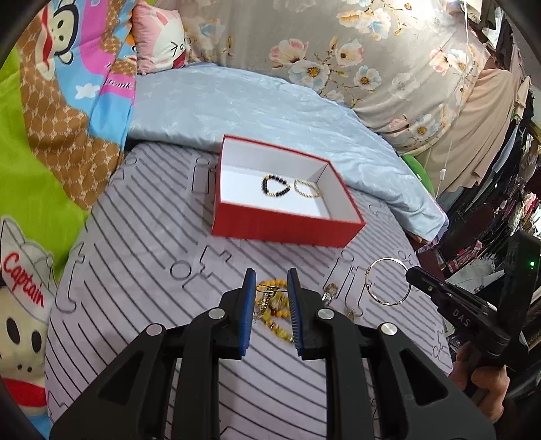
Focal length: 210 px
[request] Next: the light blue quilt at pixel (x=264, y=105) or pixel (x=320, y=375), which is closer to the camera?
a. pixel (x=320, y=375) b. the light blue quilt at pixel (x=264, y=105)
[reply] a.
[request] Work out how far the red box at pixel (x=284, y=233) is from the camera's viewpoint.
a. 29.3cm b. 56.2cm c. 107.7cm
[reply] a.
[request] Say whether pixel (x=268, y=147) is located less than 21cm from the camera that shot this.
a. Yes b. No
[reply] b.
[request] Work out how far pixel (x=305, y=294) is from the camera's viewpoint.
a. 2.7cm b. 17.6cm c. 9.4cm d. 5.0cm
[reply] c.
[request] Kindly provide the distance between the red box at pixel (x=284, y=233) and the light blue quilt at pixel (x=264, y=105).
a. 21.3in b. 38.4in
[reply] a.
